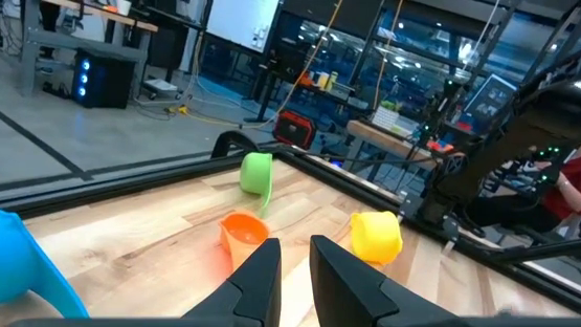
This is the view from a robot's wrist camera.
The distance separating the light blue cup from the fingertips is 8.8 in.
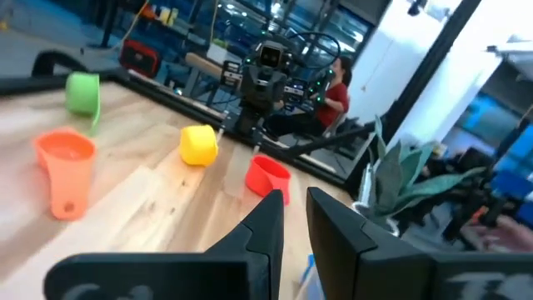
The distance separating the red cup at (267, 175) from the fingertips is 16.2 in.
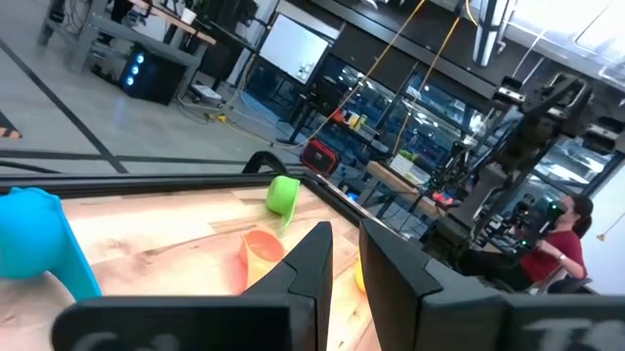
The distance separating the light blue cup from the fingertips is 9.4 in.
